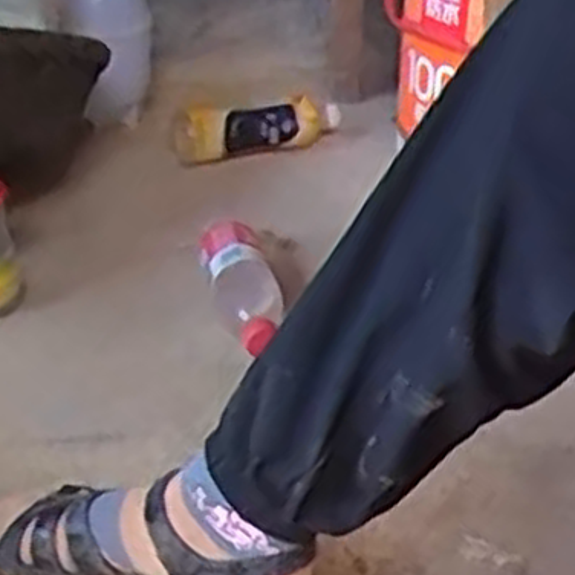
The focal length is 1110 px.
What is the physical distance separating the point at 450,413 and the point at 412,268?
0.079m

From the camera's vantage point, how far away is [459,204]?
0.530 m

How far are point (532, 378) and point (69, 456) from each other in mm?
426

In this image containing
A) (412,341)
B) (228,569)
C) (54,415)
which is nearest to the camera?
(412,341)

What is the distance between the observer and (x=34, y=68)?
43.78 inches

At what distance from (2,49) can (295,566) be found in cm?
60.7

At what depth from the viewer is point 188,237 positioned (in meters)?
1.263

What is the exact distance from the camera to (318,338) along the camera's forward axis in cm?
57.9

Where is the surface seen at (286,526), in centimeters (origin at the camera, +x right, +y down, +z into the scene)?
(0.0, 13.6, 62.4)

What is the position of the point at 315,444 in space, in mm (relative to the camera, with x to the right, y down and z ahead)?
(15, 84, 591)

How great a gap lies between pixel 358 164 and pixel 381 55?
0.776 feet

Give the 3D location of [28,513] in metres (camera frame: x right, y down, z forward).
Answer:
(-0.172, 0.149, 0.720)

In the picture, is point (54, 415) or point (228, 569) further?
point (54, 415)

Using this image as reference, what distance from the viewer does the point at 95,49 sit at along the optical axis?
123.2 centimetres

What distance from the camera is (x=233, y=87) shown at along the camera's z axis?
1463mm

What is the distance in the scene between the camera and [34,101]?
112.3 cm

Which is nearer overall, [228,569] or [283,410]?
[283,410]

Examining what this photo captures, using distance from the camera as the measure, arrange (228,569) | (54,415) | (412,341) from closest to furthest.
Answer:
1. (412,341)
2. (228,569)
3. (54,415)

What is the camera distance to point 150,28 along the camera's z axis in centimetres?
147.7

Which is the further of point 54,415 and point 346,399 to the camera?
point 54,415

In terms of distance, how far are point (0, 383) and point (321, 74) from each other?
2.586 ft

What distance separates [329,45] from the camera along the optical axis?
1.582 m

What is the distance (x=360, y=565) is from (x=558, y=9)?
415mm
